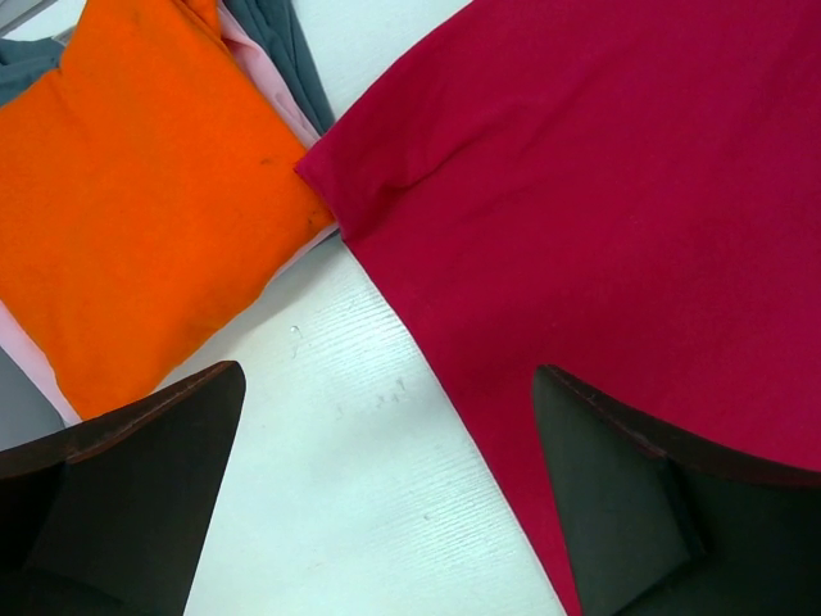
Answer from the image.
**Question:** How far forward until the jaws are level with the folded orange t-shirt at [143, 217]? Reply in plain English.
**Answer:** The gripper's remaining advance to be level with the folded orange t-shirt at [143, 217] is 14 cm.

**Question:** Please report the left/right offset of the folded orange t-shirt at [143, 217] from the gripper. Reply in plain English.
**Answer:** Seen from the wrist camera, the folded orange t-shirt at [143, 217] is offset from the fingertips by 15 cm to the left.

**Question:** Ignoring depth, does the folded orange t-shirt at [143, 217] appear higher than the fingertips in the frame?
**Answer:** Yes.

